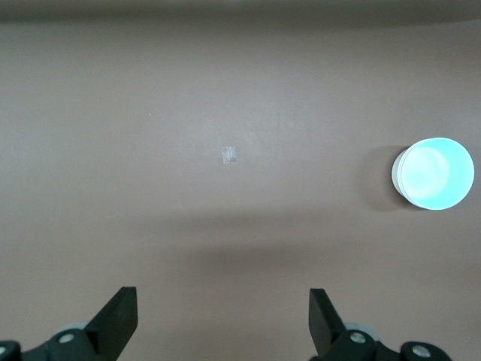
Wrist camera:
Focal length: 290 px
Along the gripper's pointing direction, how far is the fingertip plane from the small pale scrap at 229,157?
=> Around 14.7 inches.
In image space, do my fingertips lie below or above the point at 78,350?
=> Above.
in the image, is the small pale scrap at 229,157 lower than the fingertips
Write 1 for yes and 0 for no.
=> 0.
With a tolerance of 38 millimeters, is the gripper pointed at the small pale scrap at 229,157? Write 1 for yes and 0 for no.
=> 0
